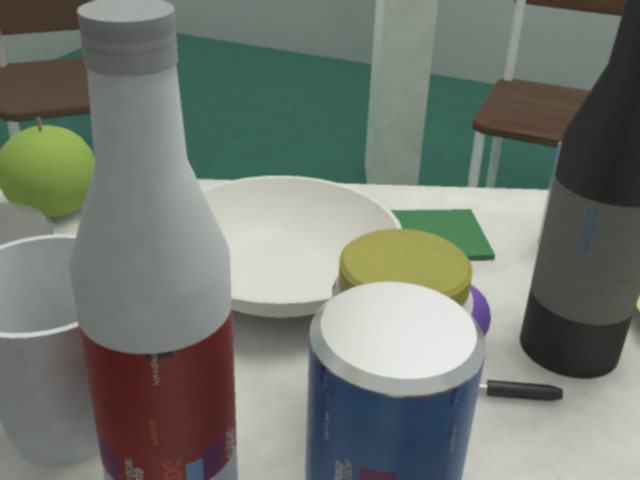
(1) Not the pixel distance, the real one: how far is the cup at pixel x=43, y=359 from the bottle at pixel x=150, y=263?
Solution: About 10.0 cm.
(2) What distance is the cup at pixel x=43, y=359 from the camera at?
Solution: About 32.6 cm.
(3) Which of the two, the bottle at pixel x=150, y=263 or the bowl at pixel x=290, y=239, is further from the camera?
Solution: The bowl.
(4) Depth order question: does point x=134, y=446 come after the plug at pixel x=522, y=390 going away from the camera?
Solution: No.
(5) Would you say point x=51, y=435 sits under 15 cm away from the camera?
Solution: No.
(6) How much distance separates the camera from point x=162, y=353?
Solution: About 27.5 cm.
